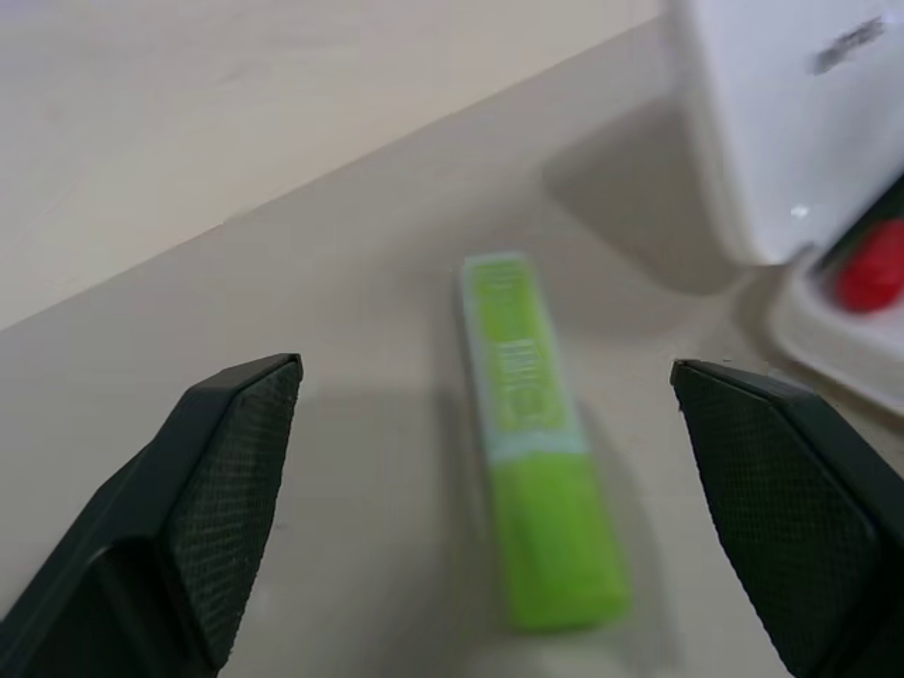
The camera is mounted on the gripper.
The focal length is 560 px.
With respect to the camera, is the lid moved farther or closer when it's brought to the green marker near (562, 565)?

Closer

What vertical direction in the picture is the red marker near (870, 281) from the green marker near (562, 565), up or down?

Up

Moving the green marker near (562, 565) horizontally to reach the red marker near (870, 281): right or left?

Right

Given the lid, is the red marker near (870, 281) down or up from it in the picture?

Down

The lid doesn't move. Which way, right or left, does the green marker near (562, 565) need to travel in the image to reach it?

Right

